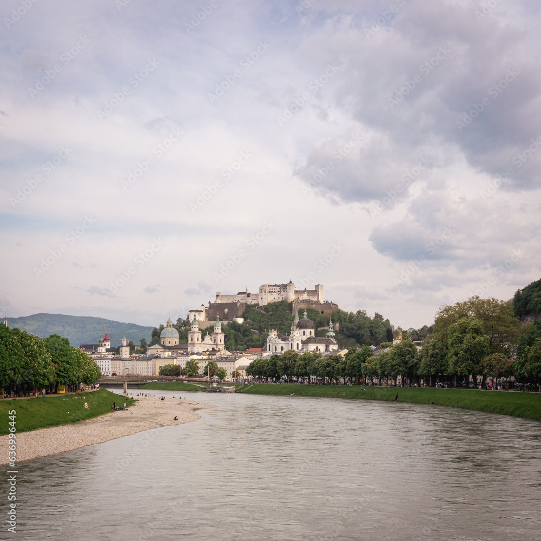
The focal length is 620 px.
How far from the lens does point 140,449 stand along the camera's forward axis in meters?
41.3

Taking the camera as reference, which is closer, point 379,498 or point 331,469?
point 379,498

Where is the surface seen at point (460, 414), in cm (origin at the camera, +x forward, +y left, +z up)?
(6256, -1931, -1458)

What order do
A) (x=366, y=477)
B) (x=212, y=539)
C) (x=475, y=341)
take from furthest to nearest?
(x=475, y=341) > (x=366, y=477) > (x=212, y=539)

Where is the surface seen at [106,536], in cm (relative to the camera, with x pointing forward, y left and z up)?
(2120, 565, -915)

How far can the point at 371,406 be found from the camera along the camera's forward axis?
261ft

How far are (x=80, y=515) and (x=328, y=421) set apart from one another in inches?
1519

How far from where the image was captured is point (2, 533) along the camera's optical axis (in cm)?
2148

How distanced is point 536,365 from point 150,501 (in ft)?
153

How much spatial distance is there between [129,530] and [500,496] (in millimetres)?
15799

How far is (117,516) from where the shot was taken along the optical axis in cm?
2362

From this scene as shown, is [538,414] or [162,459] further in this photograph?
[538,414]

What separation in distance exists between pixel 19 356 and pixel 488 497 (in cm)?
4323

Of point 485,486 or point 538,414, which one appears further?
point 538,414

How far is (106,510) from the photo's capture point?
24.4 metres

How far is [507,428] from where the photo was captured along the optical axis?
49.7m

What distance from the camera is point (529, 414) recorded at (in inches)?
2232

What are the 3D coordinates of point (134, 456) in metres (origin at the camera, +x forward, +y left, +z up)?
(38.09, 8.38, -11.49)

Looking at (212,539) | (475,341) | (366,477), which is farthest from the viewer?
(475,341)

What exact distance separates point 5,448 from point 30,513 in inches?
604

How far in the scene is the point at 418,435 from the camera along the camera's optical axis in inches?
1863

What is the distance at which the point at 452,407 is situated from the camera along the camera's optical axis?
70.6m

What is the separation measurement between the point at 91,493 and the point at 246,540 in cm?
973
